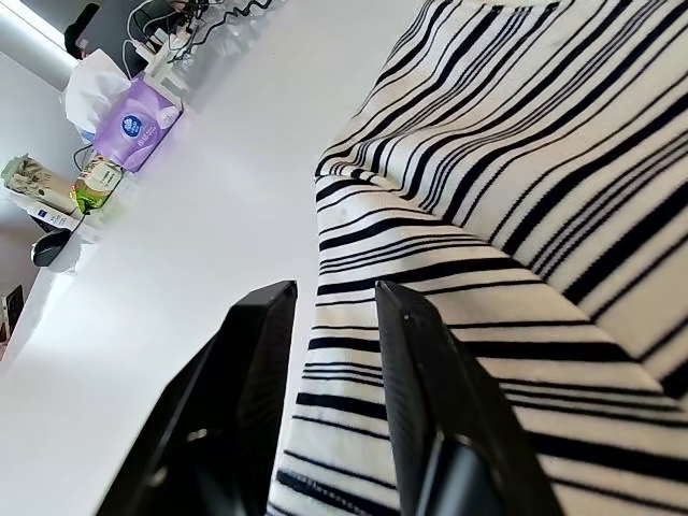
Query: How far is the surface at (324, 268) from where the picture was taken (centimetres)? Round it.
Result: The camera is 14 centimetres from the surface at (324, 268).
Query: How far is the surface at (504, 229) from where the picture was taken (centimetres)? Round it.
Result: The camera is 11 centimetres from the surface at (504, 229).
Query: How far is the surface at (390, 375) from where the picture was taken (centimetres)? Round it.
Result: The camera is 7 centimetres from the surface at (390, 375).
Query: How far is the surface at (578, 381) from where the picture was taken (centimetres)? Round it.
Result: The camera is 8 centimetres from the surface at (578, 381).
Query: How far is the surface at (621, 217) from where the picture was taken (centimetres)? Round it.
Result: The camera is 9 centimetres from the surface at (621, 217).
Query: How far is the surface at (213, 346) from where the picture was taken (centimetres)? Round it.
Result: The camera is 7 centimetres from the surface at (213, 346).
